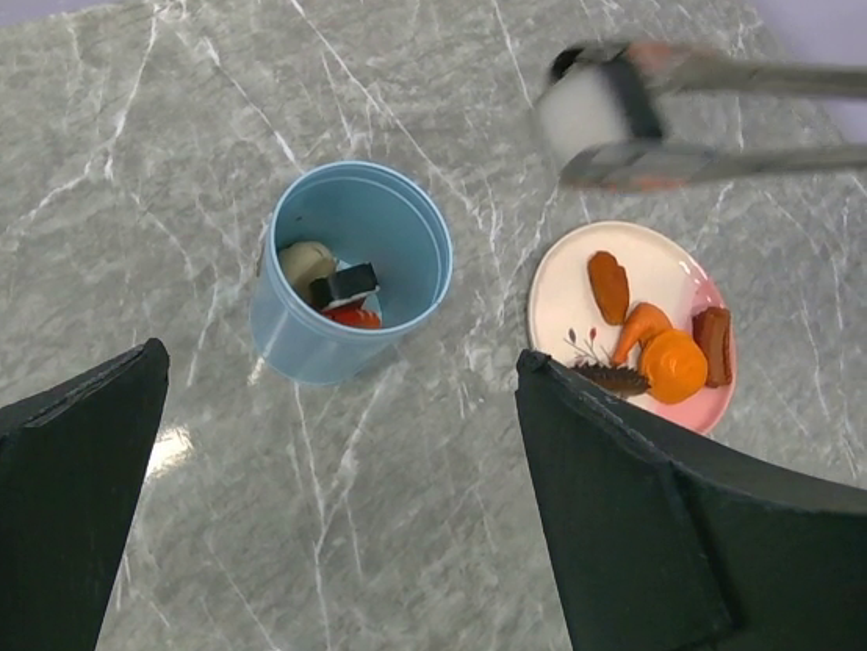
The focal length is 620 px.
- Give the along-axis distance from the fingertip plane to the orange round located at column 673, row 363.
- Roughly 19.7 cm.
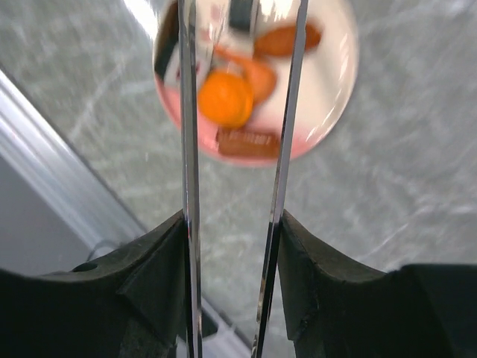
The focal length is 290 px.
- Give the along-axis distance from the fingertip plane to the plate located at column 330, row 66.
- Roughly 19.4 cm.
